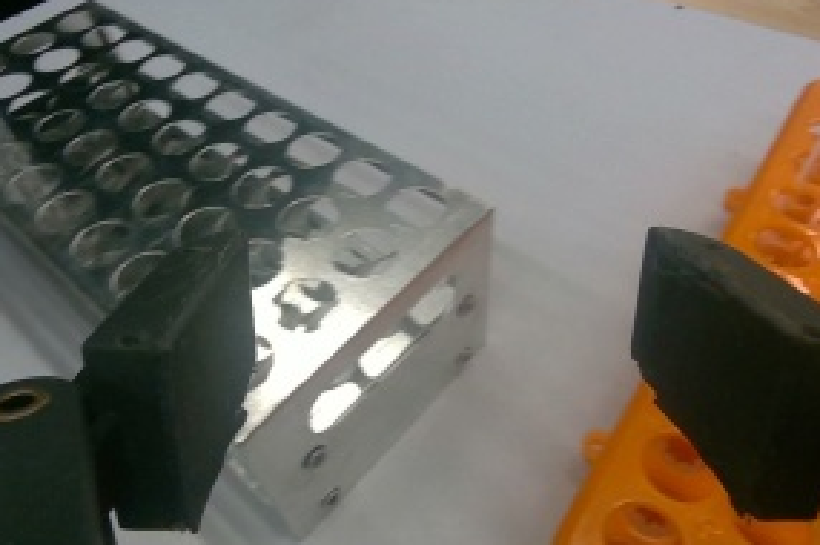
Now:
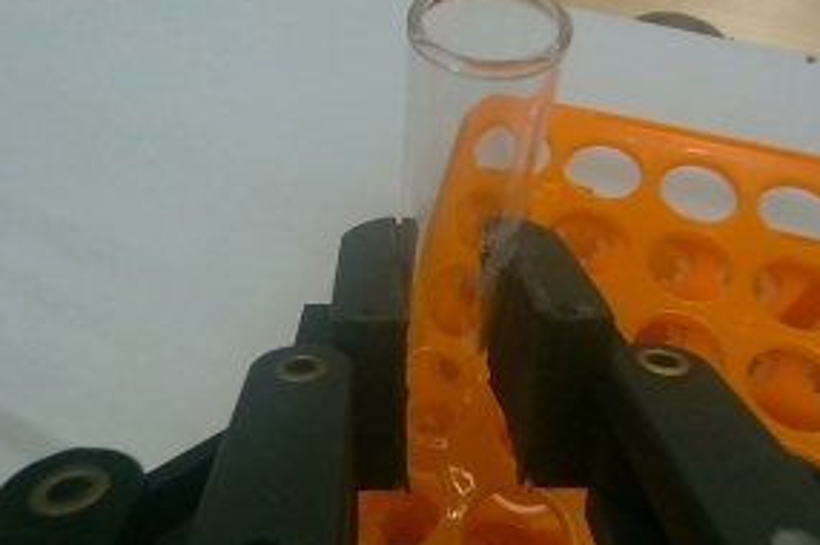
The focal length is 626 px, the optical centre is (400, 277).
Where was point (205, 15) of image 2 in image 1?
[574, 27]
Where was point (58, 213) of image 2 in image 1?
[485, 127]
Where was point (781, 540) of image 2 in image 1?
on the gripper
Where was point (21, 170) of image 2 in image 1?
[457, 100]
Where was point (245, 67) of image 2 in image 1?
[606, 62]
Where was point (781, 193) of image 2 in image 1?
out of view
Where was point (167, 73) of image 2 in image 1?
[551, 58]
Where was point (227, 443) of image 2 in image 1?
on the gripper
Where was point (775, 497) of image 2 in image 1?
on the gripper
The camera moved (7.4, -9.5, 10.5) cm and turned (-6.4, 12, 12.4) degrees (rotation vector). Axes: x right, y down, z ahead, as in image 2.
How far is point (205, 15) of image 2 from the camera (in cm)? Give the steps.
In image 1: (574, 27)
Lens distortion: small
Corrected for the turn = (574, 27) rotated by (6.4, -12, -12.4) degrees = (379, -69)
Shift in x = 379 − 205 = 174 px
Pixels from centre = 379 − 400 = -21 px
Depth = (focal length × move right − pixels from centre × move ahead) / shift = (626 × 7.4 − (-21) × 10.5) / 174 = (4632.4 − (-220.5)) / 174 = 4852.9 / 174 = 27.9 cm
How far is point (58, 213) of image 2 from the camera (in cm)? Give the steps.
In image 1: (485, 127)
Lens distortion: small
Corrected for the turn = (485, 127) rotated by (6.4, -12, -12.4) degrees = (312, 50)
Shift in x = 312 − 58 = 254 px
Pixels from centre = 312 − 400 = -88 px
Depth = (focal length × move right − pixels from centre × move ahead) / shift = (626 × 7.4 − (-88) × 10.5) / 254 = (4632.4 − (-924)) / 254 = 5556.4 / 254 = 21.9 cm
